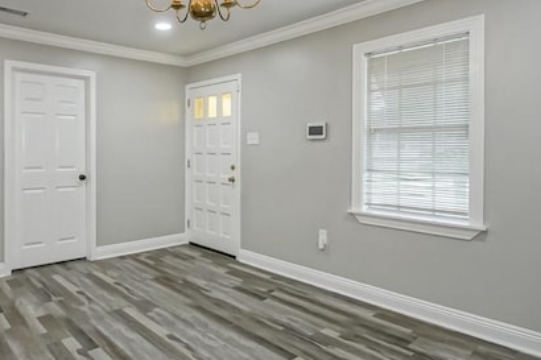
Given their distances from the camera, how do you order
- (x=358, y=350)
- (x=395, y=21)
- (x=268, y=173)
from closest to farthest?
(x=358, y=350) → (x=395, y=21) → (x=268, y=173)

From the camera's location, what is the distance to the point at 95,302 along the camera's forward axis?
3.43 meters

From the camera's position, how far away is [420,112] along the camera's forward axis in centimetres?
341

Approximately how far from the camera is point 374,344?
298cm

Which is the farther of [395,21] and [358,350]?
[395,21]

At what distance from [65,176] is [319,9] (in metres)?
3.27

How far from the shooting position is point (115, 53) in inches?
184

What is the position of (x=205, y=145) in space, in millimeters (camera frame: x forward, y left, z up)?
(5292, 874, 458)

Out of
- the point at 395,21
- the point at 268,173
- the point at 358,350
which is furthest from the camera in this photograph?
the point at 268,173

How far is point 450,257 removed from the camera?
3.30 m

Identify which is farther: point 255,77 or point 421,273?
point 255,77

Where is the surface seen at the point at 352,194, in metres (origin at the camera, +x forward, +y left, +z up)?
(3.82, -0.71, -0.11)

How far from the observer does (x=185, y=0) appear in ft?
11.8

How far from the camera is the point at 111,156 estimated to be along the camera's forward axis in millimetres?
4780

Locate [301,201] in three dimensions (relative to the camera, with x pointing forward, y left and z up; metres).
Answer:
(4.23, -0.29, -0.20)

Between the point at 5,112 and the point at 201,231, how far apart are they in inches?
109

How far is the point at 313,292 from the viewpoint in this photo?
3.96 meters

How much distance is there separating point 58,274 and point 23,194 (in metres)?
0.95

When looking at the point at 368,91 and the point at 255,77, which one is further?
the point at 255,77

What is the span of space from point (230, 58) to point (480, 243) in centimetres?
322

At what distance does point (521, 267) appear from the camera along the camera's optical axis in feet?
9.84

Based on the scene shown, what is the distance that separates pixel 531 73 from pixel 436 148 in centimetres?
78

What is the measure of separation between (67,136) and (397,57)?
11.6 feet
